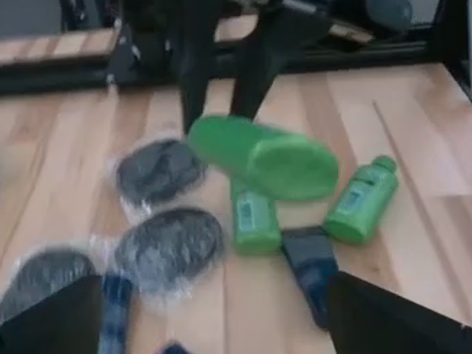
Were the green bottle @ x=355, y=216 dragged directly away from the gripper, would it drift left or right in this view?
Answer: Right
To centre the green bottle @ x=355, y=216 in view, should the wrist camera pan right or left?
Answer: Right
